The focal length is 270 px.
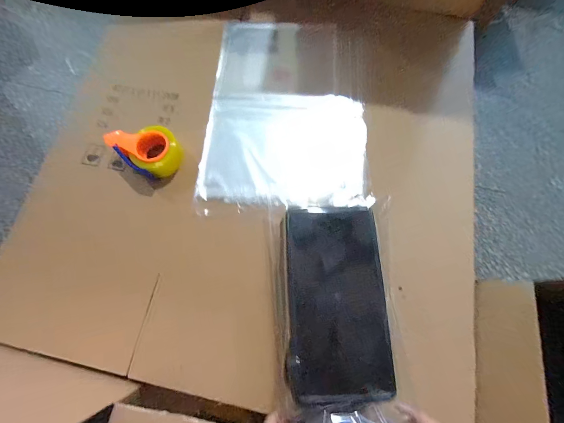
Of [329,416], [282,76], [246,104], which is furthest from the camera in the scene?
[282,76]

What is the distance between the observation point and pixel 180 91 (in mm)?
707

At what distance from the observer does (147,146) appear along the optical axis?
622 millimetres

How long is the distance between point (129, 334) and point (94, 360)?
86 mm

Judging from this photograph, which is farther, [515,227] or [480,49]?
[480,49]

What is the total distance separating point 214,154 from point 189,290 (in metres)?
0.326

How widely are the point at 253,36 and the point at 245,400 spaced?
931 millimetres

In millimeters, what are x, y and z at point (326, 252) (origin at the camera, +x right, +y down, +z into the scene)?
(77, 71, 462)

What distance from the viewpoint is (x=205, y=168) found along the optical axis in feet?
2.081

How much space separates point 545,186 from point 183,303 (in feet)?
5.653

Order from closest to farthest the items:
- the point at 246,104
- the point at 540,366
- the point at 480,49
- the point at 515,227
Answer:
1. the point at 540,366
2. the point at 246,104
3. the point at 515,227
4. the point at 480,49

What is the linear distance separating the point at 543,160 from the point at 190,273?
1.742 meters

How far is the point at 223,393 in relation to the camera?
1.848 ft

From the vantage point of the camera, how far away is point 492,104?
1475 mm

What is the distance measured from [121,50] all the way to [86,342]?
75.5 cm

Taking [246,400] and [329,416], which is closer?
[329,416]

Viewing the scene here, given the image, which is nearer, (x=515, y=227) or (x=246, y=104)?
(x=246, y=104)

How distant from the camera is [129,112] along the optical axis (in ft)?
2.331

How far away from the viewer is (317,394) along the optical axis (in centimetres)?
40.0

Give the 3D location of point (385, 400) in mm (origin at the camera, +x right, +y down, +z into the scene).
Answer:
(154, 280, 395)

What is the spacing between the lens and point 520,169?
1.340 meters

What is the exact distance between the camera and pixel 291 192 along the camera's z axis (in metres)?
0.628

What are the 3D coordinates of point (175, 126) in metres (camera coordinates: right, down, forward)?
(-0.276, -0.219, 0.687)
